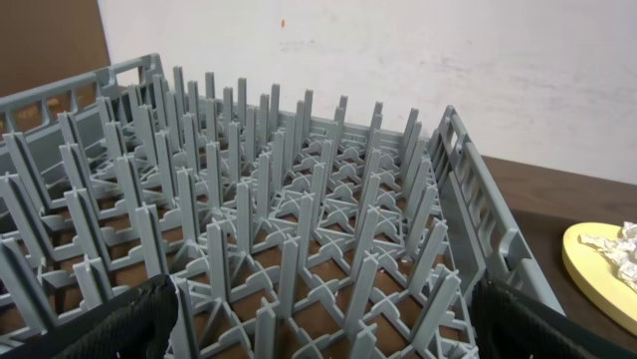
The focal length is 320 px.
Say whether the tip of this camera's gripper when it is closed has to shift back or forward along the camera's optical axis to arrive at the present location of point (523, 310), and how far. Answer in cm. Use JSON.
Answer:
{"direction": "back", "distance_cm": 2.3}

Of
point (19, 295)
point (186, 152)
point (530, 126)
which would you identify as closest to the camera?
point (19, 295)

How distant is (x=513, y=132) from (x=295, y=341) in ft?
1.715

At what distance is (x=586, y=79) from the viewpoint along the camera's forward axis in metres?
0.501

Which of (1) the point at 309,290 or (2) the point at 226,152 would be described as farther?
(2) the point at 226,152

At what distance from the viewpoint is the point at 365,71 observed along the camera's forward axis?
0.559m

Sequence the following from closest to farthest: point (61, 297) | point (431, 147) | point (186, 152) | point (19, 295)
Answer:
point (19, 295) < point (61, 297) < point (186, 152) < point (431, 147)

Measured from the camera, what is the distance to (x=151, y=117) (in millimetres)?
389

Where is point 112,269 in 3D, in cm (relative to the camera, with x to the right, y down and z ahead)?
(-17.8, 7.7, 27.4)

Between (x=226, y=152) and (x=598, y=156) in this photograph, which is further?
(x=598, y=156)

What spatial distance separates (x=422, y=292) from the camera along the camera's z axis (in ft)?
0.956

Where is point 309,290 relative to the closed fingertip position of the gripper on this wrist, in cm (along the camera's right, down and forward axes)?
(-0.9, 6.3, 18.8)

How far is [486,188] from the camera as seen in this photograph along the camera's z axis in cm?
29.7

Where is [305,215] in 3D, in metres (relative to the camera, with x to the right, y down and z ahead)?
(-0.013, 0.029, 0.264)

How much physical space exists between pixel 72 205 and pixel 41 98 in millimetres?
220

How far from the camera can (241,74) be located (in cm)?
60.4

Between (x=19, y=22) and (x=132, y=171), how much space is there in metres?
0.418

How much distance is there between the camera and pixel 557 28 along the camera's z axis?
0.477 meters

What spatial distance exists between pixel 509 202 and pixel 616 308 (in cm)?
18.9

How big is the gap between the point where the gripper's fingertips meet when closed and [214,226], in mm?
139

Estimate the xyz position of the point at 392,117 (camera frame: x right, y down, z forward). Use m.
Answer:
(0.131, -0.115, 0.591)

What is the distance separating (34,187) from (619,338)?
0.547 metres

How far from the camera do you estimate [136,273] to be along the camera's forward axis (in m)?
0.277

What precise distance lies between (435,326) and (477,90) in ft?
1.447

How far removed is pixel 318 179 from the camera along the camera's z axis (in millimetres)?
303

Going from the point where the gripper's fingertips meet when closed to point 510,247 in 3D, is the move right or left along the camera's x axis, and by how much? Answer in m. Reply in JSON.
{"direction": "right", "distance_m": 0.145}

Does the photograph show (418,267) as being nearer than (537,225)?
Yes
